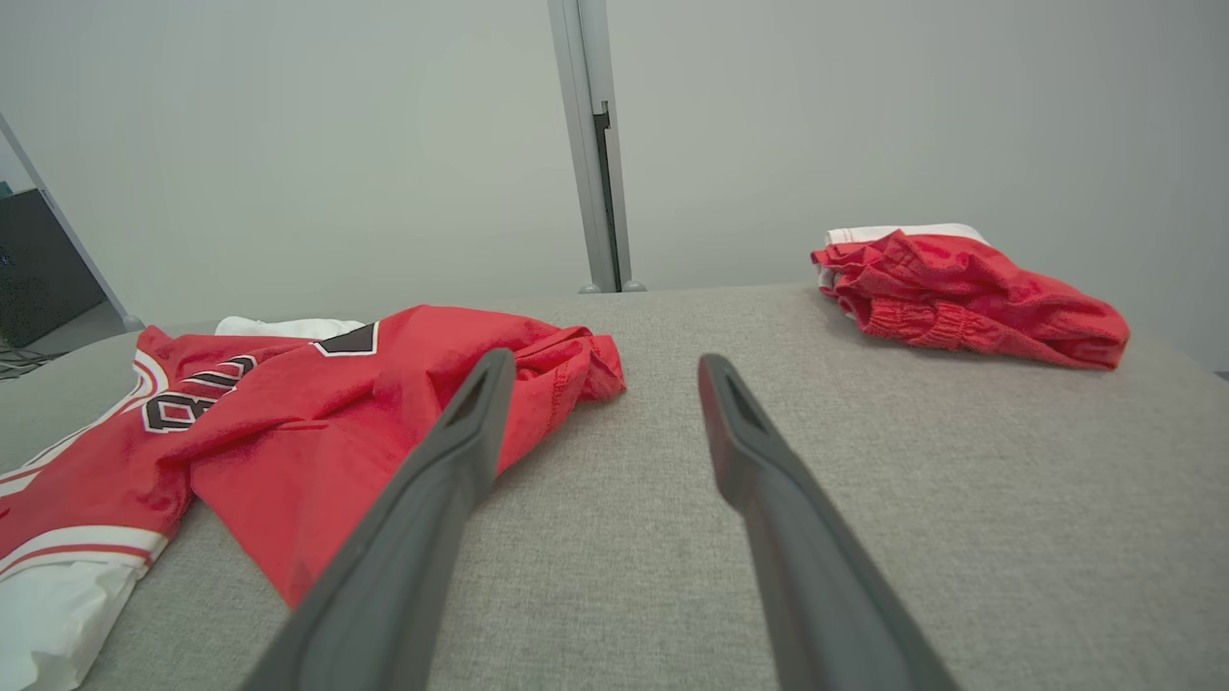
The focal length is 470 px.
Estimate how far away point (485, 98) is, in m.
0.609
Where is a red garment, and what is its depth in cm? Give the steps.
Position in the image: (932, 289)
Endpoints: (963, 348), (977, 242)
Size in pixels = sqrt((977 - 963)^2 + (348 - 242)^2) = 107 px
True size ≈ 6.3 cm
Distance from the camera = focal length * true size / size in pixels = 470 * 6.3 / 107 = 27.7 cm
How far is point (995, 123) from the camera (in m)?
0.540
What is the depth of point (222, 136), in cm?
68.4
